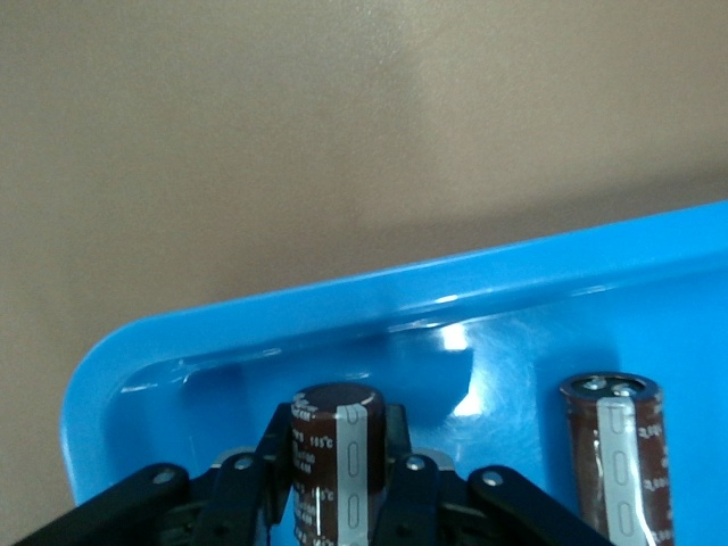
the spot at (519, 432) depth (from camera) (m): 0.16
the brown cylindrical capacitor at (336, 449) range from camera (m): 0.12
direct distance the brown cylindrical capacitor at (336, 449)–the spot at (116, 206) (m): 0.11
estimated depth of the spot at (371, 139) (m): 0.15
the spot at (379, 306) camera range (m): 0.13
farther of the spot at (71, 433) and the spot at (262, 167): spot at (262, 167)
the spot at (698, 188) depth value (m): 0.15
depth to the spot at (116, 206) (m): 0.16
